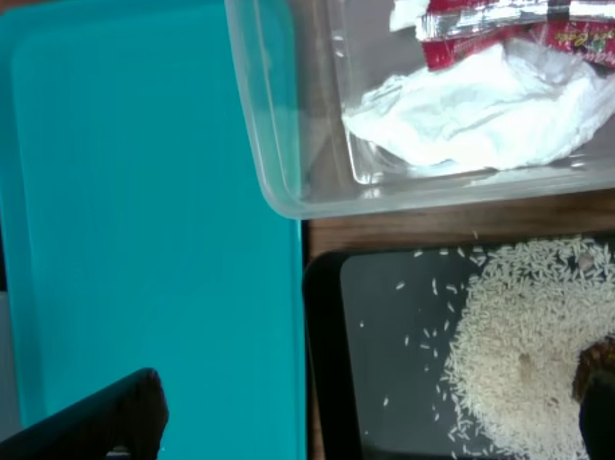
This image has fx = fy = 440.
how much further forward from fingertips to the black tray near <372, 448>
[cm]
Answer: 15.6cm
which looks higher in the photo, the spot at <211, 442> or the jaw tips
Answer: the jaw tips
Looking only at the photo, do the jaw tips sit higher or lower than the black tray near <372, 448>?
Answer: higher
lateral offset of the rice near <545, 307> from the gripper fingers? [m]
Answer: 0.109m to the right
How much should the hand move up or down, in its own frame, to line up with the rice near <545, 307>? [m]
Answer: 0.084m down
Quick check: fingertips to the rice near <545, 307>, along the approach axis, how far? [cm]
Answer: 15.8cm
